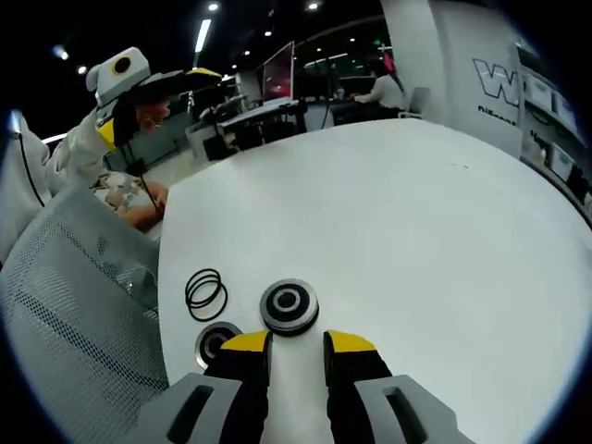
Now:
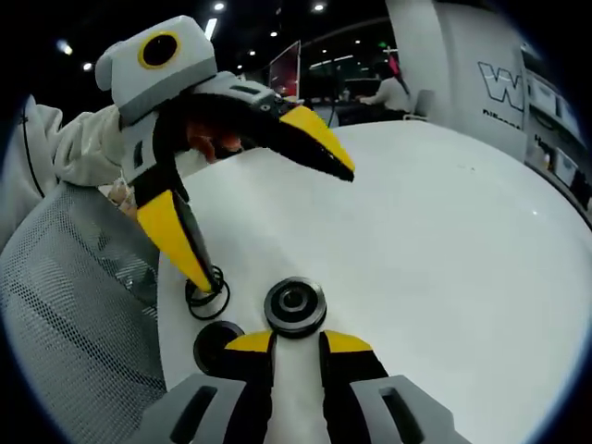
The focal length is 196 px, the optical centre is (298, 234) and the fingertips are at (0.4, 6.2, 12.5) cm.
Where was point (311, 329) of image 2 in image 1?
[304, 327]
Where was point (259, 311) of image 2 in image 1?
[256, 311]
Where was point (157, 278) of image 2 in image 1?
[157, 282]
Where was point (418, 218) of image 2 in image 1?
[411, 217]
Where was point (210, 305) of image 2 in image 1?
[209, 307]
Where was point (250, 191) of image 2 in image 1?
[246, 192]
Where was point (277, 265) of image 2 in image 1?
[272, 265]
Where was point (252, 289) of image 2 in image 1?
[249, 290]
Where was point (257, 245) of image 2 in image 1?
[253, 246]
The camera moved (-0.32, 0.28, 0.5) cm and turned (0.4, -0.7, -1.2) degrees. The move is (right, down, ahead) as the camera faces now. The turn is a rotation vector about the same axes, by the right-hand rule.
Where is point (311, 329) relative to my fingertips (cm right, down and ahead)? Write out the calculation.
In image 1: (304, 327)
Lens distortion: small
Without the rotation = (304, 327) rotated by (-0.4, 0.7, 1.2) degrees = (304, 329)
Disparity in x = 304 - 311 = -7 px, too small to triangulate
Estimated depth: about 11.9 cm
Right of the camera: about 0.8 cm
Down from the camera: about 6.2 cm
From the fingertips = (right, down, depth) - fingertips = (0.8, 6.2, 11.9) - (0.4, 6.2, 12.5) = (0.4, 0.0, -0.6) cm
Between the fingers? yes
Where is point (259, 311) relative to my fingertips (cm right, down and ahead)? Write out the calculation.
In image 1: (256, 311)
Lens distortion: small
Without the rotation = (256, 311) rotated by (-0.4, 0.7, 1.2) degrees = (257, 312)
Disparity in x = 257 - 259 = -2 px, too small to triangulate
Estimated depth: about 14.3 cm
Right of the camera: about -3.1 cm
Down from the camera: about 6.0 cm
From the fingertips = (right, down, depth) - fingertips = (-3.1, 6.0, 14.3) - (0.4, 6.2, 12.5) = (-3.5, -0.2, 1.8) cm
Between the fingers? no
